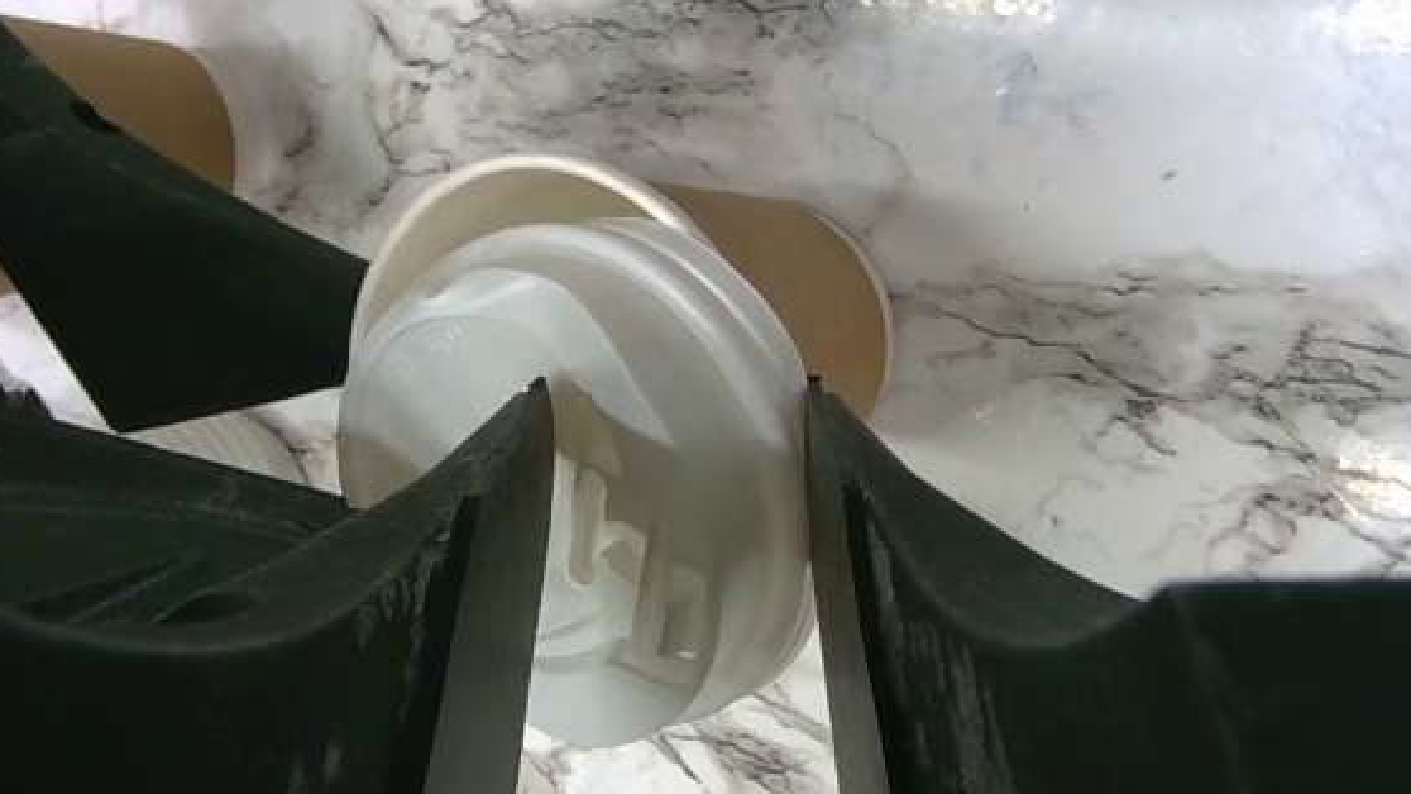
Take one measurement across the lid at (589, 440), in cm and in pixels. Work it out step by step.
Actual span: about 8.1 cm
Edge pixels: (442, 260), (778, 671)
Span in the image = sqrt((778 - 442)^2 + (671 - 260)^2) = 531 px
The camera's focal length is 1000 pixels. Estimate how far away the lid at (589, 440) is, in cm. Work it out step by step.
Distance from the camera = focal length * actual span / span in the image = 1000 * 8.1 / 531 = 15.3 cm
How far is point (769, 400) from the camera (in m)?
0.141
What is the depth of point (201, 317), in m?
0.196
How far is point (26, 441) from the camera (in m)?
0.126
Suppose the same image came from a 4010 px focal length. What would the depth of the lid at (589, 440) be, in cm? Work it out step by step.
Distance from the camera = focal length * actual span / span in the image = 4010 * 8.1 / 531 = 61.2 cm
